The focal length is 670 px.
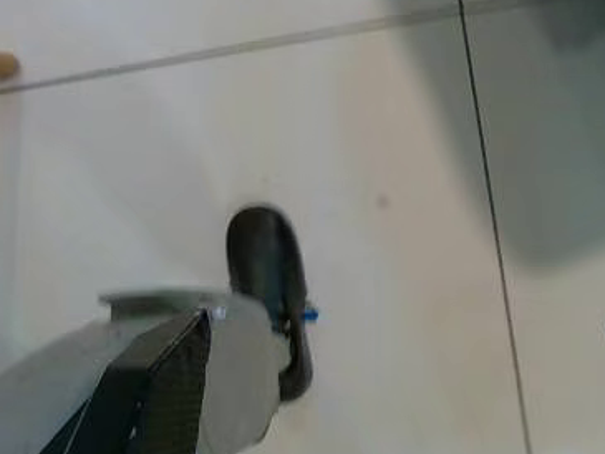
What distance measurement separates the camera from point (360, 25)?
64.1 cm

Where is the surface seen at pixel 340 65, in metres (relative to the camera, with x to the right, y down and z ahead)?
(0.037, -0.155, 0.648)

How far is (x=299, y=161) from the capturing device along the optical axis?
0.656m

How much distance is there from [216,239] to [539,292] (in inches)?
12.73

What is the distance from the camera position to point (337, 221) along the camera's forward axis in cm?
65.5

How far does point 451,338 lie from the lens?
65.6 centimetres

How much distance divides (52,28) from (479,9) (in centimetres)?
41.0

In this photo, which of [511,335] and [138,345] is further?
[511,335]

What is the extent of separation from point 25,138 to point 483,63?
1.472ft

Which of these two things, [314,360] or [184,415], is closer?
[184,415]

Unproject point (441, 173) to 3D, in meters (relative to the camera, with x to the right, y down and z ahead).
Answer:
(0.136, -0.052, 0.646)

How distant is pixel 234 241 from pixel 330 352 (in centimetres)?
14.4

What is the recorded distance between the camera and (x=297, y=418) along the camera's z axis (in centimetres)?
66.7

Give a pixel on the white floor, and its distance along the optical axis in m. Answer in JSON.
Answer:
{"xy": [375, 55], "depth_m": 0.646}

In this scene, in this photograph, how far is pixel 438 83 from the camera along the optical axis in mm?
641

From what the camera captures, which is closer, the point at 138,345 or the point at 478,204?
the point at 138,345

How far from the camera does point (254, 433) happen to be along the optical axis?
16.02 inches

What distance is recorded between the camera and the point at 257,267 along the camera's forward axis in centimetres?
63.7
